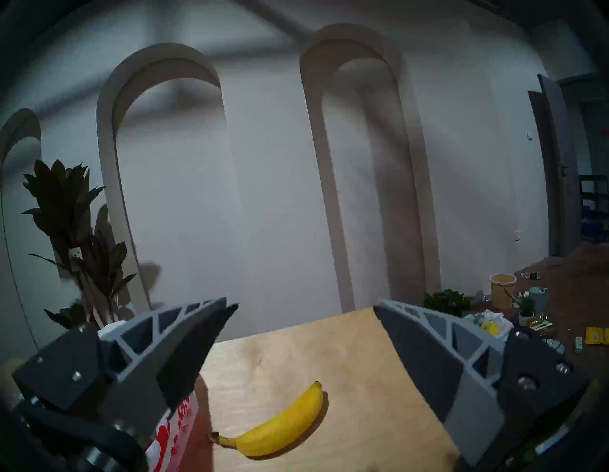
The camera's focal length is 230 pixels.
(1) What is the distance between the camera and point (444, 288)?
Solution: 165.5 cm
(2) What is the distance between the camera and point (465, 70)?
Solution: 155.1 cm
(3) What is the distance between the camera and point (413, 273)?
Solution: 181.6 cm
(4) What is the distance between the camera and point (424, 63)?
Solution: 148.4 cm
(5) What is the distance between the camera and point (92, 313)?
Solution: 113.2 cm
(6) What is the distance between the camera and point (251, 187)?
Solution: 136.9 cm
